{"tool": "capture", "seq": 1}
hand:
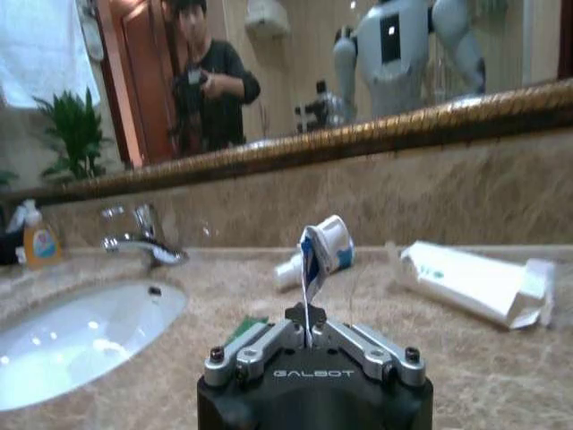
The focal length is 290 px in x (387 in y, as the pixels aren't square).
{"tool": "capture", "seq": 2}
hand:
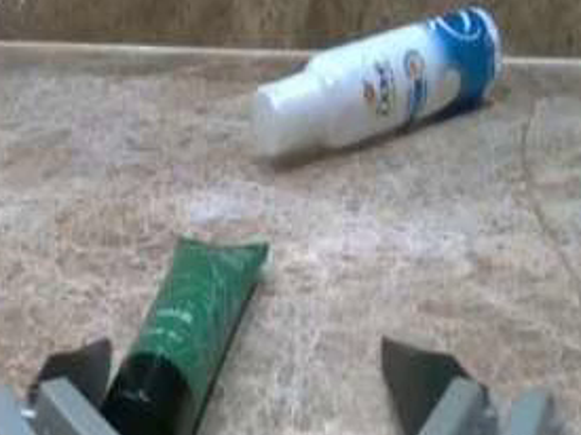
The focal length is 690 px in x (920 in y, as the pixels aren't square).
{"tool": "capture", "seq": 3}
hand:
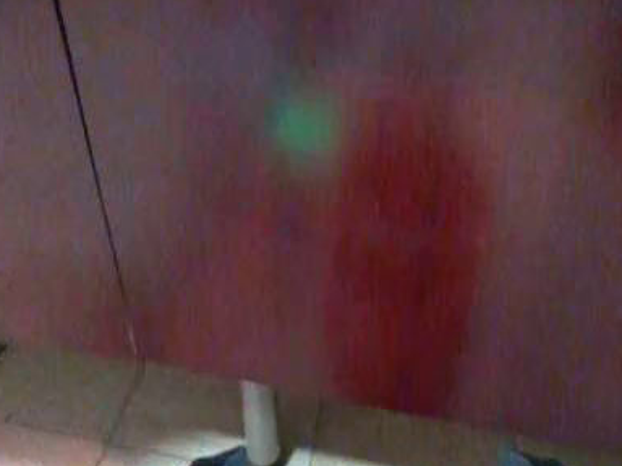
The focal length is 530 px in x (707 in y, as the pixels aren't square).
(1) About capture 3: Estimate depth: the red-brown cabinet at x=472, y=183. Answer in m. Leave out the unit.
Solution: 0.435
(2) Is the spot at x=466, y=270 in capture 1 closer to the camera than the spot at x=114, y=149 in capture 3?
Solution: yes
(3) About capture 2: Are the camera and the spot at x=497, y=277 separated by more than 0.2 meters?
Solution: yes
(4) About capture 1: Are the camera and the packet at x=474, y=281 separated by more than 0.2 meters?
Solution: yes
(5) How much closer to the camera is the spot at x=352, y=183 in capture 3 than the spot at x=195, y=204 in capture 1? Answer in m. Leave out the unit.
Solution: 0.273
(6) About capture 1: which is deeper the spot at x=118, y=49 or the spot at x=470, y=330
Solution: spot at x=118, y=49
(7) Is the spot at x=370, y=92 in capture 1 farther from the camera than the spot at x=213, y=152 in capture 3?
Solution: yes
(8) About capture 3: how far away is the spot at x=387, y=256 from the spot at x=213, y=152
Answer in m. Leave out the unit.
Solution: 0.172
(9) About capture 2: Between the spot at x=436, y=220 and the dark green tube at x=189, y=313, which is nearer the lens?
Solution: dark green tube at x=189, y=313
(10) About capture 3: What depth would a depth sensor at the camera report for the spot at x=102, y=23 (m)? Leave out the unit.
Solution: 0.447
